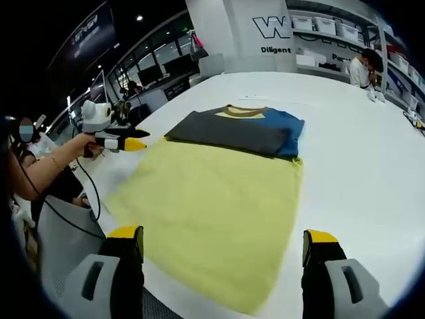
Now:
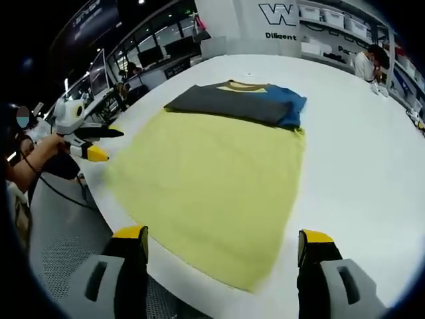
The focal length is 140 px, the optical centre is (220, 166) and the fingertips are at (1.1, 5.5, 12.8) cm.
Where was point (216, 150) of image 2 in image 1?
[216, 185]
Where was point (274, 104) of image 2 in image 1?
[272, 132]
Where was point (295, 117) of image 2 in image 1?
[293, 146]
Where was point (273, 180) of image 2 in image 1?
[271, 214]
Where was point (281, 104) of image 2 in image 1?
[279, 131]
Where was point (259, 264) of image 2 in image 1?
[259, 288]
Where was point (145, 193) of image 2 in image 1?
[150, 226]
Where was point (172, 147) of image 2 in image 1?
[174, 181]
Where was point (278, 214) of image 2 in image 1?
[276, 243]
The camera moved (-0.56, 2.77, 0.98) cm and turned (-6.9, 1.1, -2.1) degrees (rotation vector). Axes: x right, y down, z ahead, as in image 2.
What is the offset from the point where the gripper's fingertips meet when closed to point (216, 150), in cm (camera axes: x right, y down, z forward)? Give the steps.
Same point in image 1: (216, 185)
Lens distortion: small
Corrected for the turn = (216, 185) rotated by (6.9, -1.1, 2.1) degrees = (213, 168)
Parallax in y = 168 - 150 = 18 px
Pixels from centre = 168 - 166 = 2 px
Depth = (focal length * move down - pixels from centre * move ahead) / parallax = (140 * 2.77 - 2 * 0.98) / 18 = (387.8 - 1.96) / 18 = 385.84 / 18 = 21.4 cm
Right of the camera = (x - centre x) * depth / focal length = (216 - 220) * 21.4 / 140 = -0.6 cm
Down from the camera = (y - centre y) * depth / focal length = (150 - 166) * 21.4 / 140 = -2.4 cm
From the fingertips = (right, down, depth) - fingertips = (-0.6, -2.4, 21.4) - (1.1, 5.5, 12.8) = (-1.7, -7.9, 8.6) cm
Would closing now pinch that exact spot? no
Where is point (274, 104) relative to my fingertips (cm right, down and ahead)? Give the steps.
Same point in image 1: (272, 132)
Lens distortion: too large to triangulate
Depth ≈ 25.9 cm
Right of the camera ≈ 11.4 cm
Down from the camera ≈ -13.0 cm
From the fingertips = (right, down, depth) - fingertips = (11.4, -13.0, 25.9) - (1.1, 5.5, 12.8) = (10.3, -18.5, 13.1) cm
Would closing now pinch that exact spot? no
